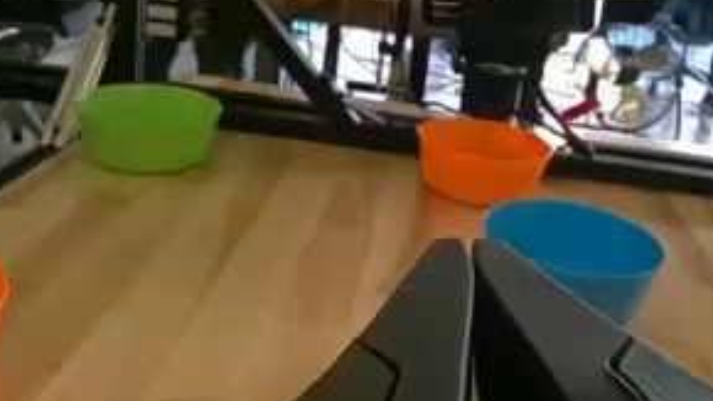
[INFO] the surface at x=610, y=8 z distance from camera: 59.4 cm
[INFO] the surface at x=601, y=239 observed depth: 55.2 cm
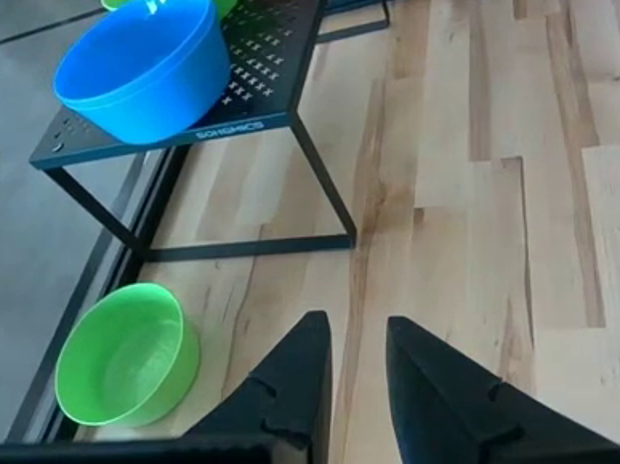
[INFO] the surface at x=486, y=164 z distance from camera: 43.4 cm
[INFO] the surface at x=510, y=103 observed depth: 46.3 cm
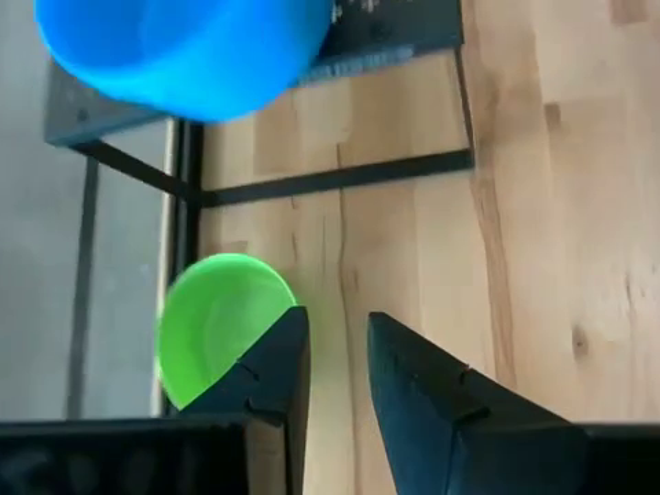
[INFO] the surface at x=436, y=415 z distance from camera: 6.6 cm
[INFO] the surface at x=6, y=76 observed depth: 195.4 cm
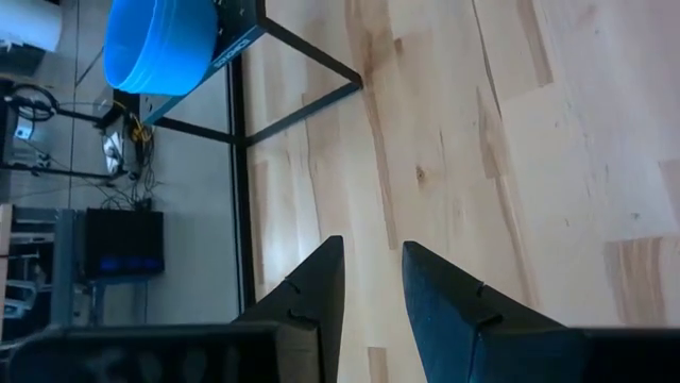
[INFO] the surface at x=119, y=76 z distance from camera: 31.4 cm
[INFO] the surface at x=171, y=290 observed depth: 237.0 cm
